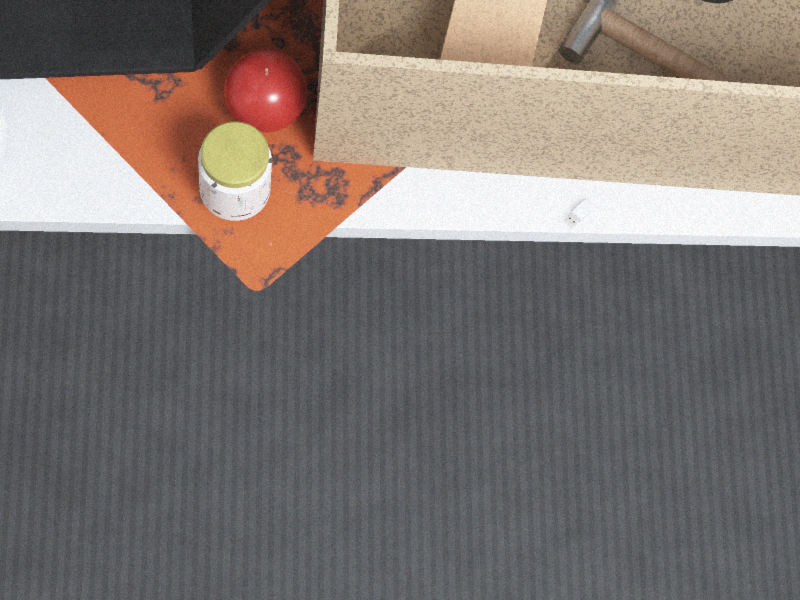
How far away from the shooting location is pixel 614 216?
1874 mm

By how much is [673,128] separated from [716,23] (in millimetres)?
244

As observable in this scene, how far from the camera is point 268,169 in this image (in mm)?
1777

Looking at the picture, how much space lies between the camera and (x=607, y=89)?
168.7cm

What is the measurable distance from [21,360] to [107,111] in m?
0.66

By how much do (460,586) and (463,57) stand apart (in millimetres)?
829

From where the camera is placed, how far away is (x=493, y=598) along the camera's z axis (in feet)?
7.82

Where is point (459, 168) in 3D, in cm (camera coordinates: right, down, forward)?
(6.0, -13.2, 187.0)

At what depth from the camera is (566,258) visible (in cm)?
254.5

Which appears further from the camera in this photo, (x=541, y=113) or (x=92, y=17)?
(x=92, y=17)

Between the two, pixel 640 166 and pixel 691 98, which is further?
pixel 640 166

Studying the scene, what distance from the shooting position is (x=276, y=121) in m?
1.82

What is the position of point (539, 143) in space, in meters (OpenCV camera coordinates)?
(0.135, -0.152, 1.805)

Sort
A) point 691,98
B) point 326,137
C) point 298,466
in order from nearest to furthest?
point 691,98 < point 326,137 < point 298,466

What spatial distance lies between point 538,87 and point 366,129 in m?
0.19

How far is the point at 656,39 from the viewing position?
1.91m

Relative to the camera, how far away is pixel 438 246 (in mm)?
2535

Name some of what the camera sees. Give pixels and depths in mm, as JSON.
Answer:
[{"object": "USB stick", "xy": [579, 213], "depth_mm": 1863}]
